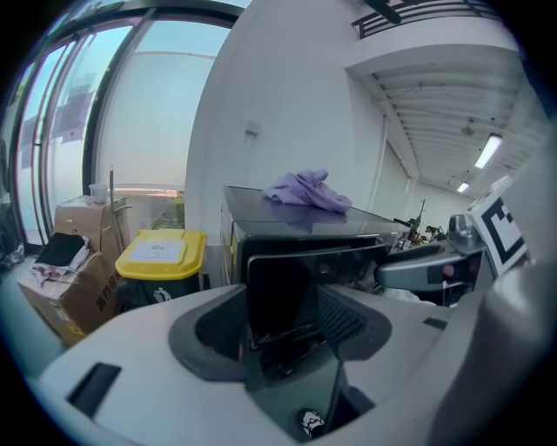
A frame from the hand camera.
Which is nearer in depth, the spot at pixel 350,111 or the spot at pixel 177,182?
the spot at pixel 177,182

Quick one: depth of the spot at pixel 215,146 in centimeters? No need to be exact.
68 cm

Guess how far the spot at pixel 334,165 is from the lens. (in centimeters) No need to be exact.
121 cm

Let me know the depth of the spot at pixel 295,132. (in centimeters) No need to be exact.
90 cm

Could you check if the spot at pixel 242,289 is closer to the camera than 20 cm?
yes

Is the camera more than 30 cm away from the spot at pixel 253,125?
yes

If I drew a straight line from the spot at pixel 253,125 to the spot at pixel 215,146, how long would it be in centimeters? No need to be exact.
29 cm

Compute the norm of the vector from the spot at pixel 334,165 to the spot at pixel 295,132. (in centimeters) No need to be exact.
54 cm

